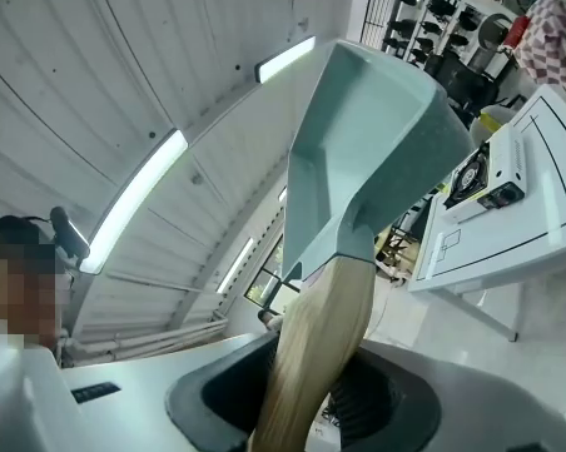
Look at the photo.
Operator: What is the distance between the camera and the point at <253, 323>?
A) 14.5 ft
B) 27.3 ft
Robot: A
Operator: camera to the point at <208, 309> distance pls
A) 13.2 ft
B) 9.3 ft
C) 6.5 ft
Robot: A
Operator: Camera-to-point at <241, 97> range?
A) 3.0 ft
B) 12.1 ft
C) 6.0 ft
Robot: C
